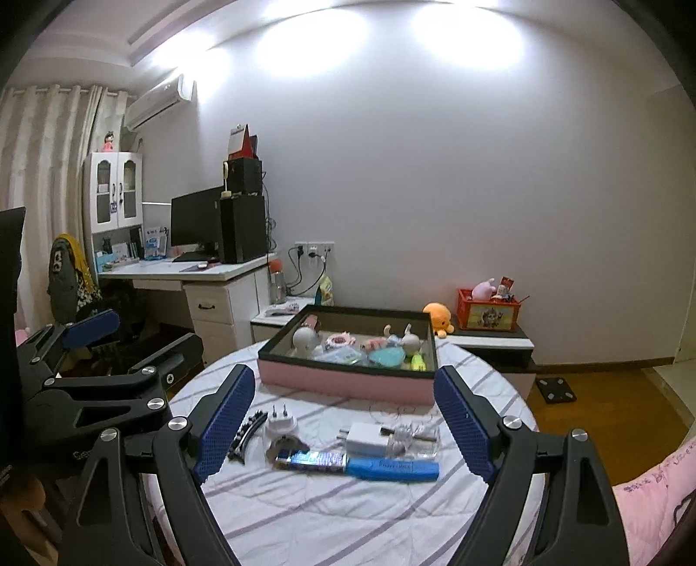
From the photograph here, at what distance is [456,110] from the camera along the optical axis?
3.678ft

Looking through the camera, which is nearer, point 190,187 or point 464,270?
point 464,270

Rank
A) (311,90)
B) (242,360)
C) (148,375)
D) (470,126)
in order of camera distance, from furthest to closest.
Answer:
(311,90)
(470,126)
(242,360)
(148,375)

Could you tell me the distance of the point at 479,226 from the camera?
129.7 cm

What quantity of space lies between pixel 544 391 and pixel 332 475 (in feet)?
5.302

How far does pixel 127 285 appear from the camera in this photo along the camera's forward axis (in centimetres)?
152.7

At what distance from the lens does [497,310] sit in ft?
3.929

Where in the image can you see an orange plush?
(437, 316)

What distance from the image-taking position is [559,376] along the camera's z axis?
51.88 inches

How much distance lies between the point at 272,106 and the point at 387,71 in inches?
29.54

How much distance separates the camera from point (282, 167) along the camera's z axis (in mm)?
1459

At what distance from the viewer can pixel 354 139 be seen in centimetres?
131.5

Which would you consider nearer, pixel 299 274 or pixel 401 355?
pixel 401 355

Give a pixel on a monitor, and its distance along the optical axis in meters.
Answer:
(196,222), 1.526 meters

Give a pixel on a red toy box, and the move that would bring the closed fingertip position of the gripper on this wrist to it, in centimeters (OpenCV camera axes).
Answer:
[487, 314], offset (73.5, 4.2, 108.7)

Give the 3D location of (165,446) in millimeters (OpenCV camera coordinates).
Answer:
(-51, 42, 55)

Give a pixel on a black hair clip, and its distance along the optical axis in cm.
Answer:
(245,436), 29.3 cm

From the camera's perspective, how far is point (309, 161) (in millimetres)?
1412

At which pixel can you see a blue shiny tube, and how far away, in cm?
(361, 466), 24.7 cm

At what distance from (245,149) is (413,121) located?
0.936 metres

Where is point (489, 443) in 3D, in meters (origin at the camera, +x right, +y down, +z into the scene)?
(0.044, 0.043, 0.062)

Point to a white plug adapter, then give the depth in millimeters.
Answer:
(281, 425), 269 millimeters

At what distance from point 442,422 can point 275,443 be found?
214 mm
